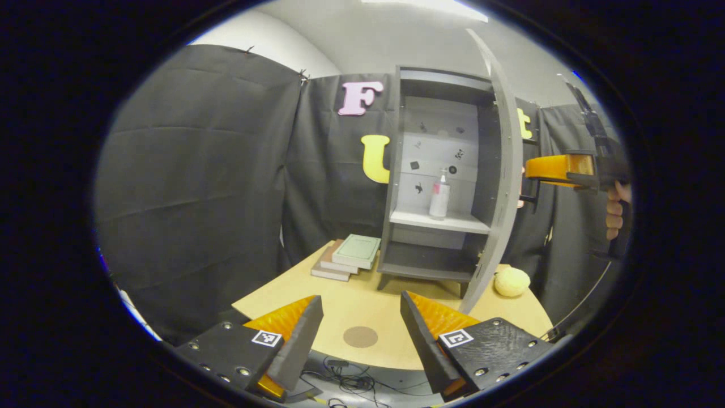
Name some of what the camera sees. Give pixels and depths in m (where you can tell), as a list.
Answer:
- yellow sponge-like ball (511,281)
- grey cabinet (436,170)
- pale wooden table (340,294): 0.626 m

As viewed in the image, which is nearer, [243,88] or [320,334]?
[320,334]

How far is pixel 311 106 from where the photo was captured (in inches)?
42.45

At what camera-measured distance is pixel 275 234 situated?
3.578 feet

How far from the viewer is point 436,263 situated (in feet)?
2.142

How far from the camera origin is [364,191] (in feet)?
3.498

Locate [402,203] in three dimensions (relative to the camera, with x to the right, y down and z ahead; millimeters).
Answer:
(199, -12, 868)

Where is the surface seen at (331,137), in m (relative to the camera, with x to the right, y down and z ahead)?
(-0.193, -0.499, 1.073)

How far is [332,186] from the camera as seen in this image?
110.4cm

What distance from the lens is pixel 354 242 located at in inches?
34.80

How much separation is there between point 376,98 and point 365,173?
0.601m

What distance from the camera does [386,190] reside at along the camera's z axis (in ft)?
3.429

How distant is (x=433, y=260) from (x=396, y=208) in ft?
0.977

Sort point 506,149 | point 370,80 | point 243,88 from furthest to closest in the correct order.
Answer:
point 370,80
point 243,88
point 506,149

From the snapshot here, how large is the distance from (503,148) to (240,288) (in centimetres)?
149.4

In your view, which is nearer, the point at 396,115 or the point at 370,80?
the point at 396,115

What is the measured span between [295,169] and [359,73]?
939 mm

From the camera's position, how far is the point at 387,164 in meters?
1.017
